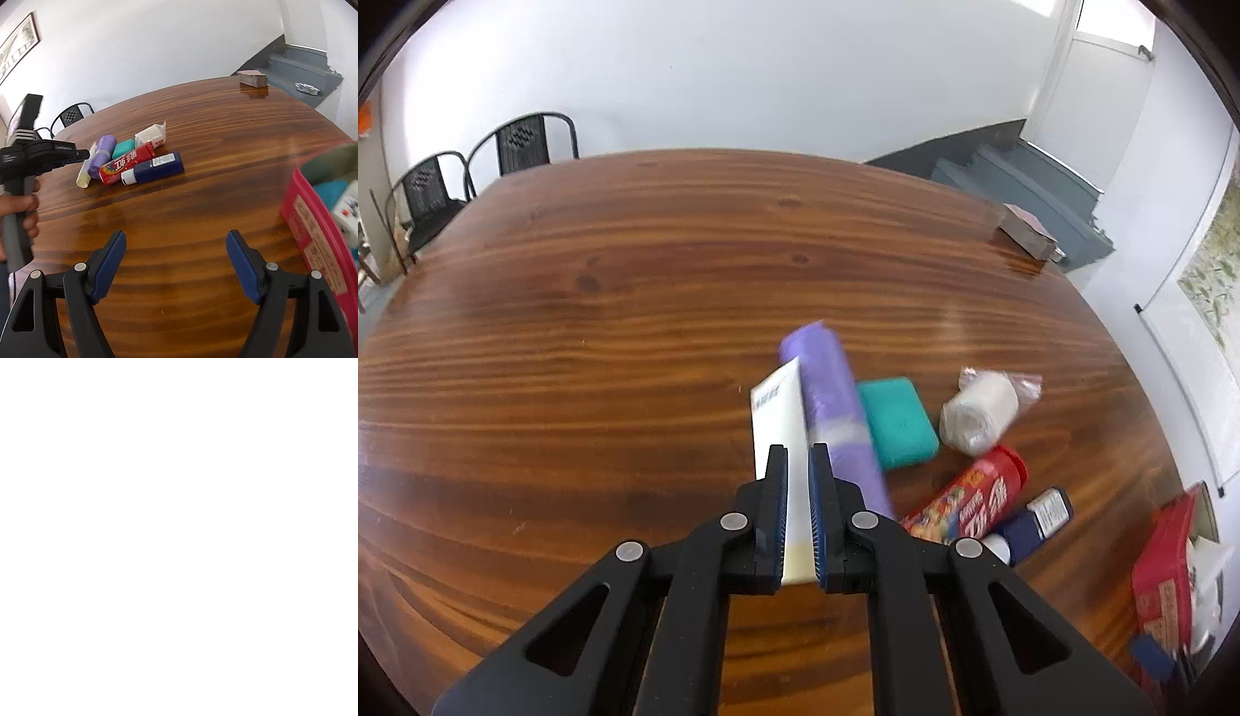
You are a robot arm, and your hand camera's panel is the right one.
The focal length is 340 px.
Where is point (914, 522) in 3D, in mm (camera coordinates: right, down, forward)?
(51, 65, 126)

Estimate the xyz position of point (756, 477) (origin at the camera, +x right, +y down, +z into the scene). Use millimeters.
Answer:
(-18, 52, 155)

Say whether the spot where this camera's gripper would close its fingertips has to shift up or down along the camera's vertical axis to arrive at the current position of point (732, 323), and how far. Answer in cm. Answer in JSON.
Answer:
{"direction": "up", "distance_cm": 6.3}

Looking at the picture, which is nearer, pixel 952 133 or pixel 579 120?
pixel 579 120

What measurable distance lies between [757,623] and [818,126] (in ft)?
5.720

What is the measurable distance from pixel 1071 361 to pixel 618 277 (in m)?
0.431

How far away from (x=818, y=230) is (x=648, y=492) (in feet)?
0.885

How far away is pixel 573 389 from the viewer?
163 mm

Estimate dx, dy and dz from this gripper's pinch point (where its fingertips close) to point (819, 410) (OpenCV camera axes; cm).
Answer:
(1.2, -1.6, 1.6)

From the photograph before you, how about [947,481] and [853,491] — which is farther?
[947,481]

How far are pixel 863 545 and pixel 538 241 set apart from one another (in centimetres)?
35.0

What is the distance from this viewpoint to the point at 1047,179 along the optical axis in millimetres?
1159

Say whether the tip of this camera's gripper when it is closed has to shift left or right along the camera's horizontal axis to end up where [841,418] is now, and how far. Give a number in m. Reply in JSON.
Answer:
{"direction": "right", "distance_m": 0.021}

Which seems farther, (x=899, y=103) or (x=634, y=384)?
(x=899, y=103)

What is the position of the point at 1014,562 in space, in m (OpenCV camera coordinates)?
(0.110, 0.097, 0.122)

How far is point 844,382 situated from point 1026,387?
11.8 centimetres

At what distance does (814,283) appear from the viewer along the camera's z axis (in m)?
0.252

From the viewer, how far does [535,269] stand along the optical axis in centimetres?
21.5

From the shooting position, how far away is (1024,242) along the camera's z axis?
1.393ft

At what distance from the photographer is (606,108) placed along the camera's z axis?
1.045 m

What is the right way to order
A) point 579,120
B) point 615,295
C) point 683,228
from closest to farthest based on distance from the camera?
point 615,295 → point 683,228 → point 579,120

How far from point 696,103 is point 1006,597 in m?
1.732

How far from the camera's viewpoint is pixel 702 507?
0.141 meters

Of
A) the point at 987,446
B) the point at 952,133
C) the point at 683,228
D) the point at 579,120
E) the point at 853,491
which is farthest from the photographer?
the point at 952,133

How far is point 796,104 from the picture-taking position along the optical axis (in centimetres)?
121.6

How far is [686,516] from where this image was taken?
0.136 meters

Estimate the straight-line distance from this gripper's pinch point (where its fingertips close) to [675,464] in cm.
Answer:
6.1
